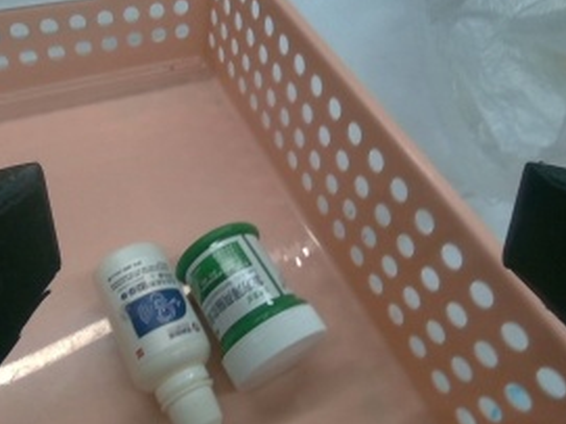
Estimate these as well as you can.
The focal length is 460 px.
<question>To stop the white dropper bottle @ (x=157, y=337) from being pushed sideways into the green-capped white jar @ (x=251, y=301), which side of the white dropper bottle @ (x=157, y=337) should a stopper go on, right or left, as the camera sees it?</question>
<answer>Right</answer>
<question>If the green-capped white jar @ (x=251, y=301) should be pushed away from the white dropper bottle @ (x=157, y=337), do the fingers go on its right or left side in the camera image?</question>
<answer>Left</answer>
